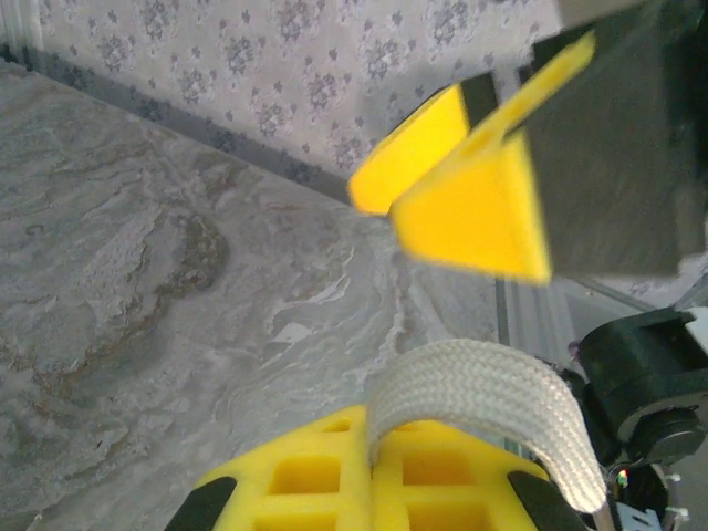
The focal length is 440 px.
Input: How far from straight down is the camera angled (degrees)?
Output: Approx. 52 degrees
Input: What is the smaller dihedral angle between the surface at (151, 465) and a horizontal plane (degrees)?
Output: Approx. 0 degrees
